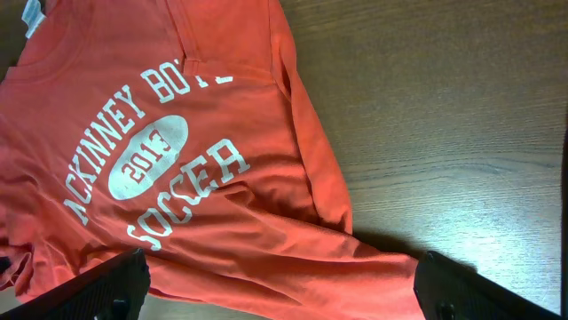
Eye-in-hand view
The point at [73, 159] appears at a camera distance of 37.1 cm.
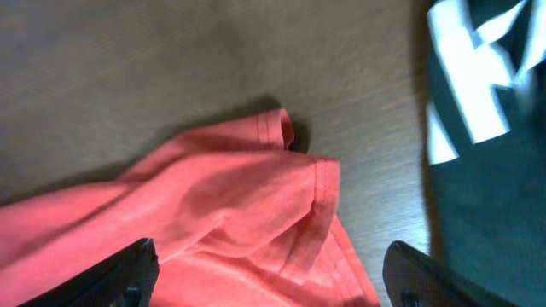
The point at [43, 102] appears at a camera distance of 21.3 cm.
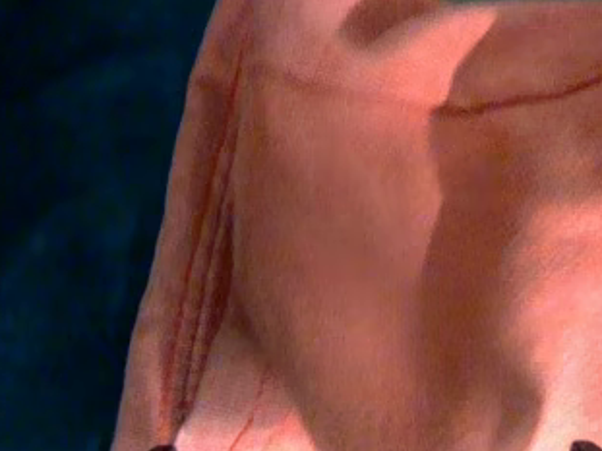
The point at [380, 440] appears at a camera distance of 9.8 cm.
